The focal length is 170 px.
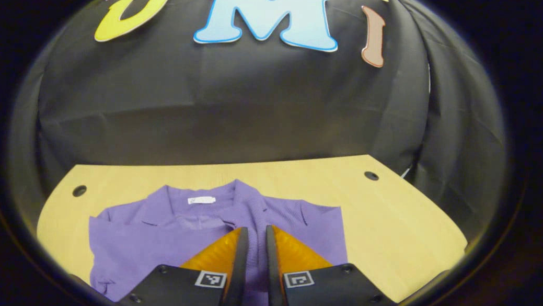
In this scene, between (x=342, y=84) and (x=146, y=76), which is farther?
(x=342, y=84)

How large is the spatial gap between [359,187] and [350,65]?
41.4 centimetres

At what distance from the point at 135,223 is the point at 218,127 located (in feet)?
1.11

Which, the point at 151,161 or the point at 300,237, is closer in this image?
the point at 300,237

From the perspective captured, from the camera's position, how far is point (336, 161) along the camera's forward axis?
1.863ft

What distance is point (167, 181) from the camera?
1.231 ft

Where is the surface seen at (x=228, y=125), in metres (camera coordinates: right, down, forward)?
(-0.116, -0.084, 0.434)

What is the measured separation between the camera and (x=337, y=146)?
0.57m

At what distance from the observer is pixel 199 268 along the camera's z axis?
0.07m

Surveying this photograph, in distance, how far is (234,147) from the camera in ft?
1.57

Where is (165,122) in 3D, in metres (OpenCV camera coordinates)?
(-0.286, -0.096, 0.383)

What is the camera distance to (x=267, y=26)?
0.30m

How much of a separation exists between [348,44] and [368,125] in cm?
33.9

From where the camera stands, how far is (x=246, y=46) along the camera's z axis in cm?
32.9

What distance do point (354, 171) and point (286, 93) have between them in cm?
35.6

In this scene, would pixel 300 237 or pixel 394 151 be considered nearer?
pixel 300 237

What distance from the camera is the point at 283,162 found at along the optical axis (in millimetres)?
534
